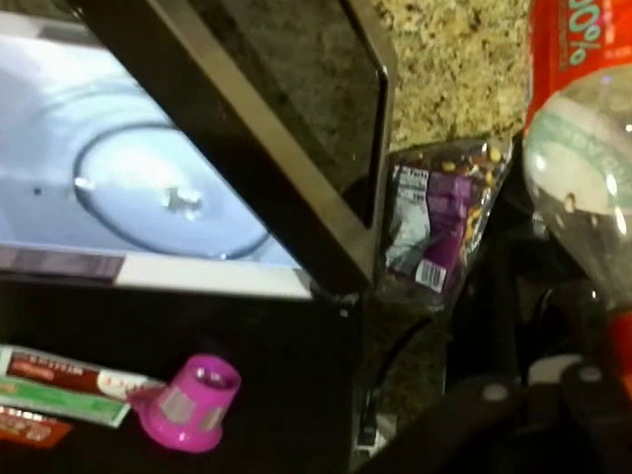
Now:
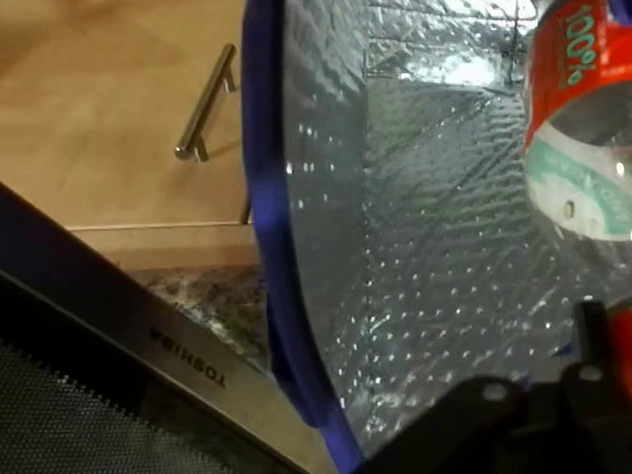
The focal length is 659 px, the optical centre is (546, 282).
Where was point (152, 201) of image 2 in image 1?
out of view
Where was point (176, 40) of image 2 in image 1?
out of view
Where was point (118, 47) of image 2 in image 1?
out of view
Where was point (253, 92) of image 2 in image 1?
out of view
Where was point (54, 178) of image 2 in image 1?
out of view
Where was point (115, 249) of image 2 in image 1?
out of view
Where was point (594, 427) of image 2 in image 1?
on the gripper
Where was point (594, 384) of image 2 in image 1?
on the gripper
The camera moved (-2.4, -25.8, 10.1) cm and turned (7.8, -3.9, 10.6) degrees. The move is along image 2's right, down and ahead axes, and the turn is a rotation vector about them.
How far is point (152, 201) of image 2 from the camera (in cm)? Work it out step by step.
Same point in image 1: out of view, so can't triangulate
Depth by eye ≈ 48.1 cm
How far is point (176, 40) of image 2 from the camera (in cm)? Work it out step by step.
Same point in image 1: out of view, so can't triangulate
Depth by eye ≈ 58.3 cm
